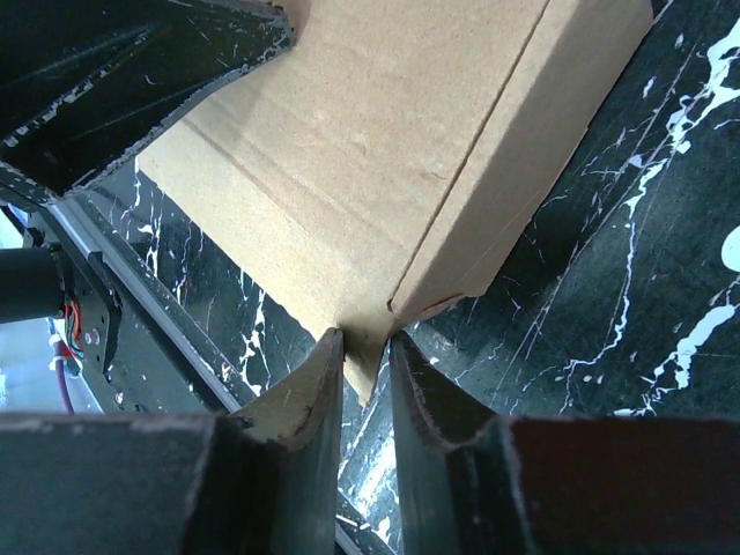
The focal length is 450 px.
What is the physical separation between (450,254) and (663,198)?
0.061 m

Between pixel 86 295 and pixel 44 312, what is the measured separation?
0.161ft

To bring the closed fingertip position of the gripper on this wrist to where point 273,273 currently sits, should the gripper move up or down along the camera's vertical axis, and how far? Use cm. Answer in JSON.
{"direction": "up", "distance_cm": 2.2}

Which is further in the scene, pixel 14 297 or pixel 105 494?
pixel 14 297

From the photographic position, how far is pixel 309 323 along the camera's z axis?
14.8 centimetres

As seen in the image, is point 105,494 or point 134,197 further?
point 134,197

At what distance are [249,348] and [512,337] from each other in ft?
0.506

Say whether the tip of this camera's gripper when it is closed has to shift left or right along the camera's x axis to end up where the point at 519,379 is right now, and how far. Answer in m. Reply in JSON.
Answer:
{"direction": "right", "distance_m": 0.052}

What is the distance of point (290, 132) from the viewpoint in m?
0.137

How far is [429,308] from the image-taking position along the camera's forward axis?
134 mm

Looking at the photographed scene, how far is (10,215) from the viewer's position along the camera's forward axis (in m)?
0.475

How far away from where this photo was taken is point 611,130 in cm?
12.9

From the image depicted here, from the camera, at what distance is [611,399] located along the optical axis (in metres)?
0.137

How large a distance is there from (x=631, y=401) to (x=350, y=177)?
0.347 ft

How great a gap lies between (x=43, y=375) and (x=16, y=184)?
1.582 ft

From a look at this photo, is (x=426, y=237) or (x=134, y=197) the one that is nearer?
(x=426, y=237)

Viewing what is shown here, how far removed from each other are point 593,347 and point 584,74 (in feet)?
0.257

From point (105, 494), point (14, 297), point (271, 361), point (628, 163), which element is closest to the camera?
point (105, 494)

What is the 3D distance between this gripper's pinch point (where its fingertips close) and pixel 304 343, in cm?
8.2

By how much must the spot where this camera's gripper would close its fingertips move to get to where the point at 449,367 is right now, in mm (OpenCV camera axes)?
(30, 13, 23)

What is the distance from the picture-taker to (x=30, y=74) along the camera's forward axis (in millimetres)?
103

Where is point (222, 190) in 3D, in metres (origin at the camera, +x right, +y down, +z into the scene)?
(-0.054, -0.033, 0.161)

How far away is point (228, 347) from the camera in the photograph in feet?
0.876

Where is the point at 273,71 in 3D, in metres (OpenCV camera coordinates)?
(-0.031, -0.065, 0.138)

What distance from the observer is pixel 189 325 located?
1.012 ft

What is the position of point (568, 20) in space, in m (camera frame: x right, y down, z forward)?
(0.040, -0.054, 0.092)

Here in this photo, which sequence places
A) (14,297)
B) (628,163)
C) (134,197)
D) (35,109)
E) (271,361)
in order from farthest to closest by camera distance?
1. (14,297)
2. (134,197)
3. (271,361)
4. (628,163)
5. (35,109)
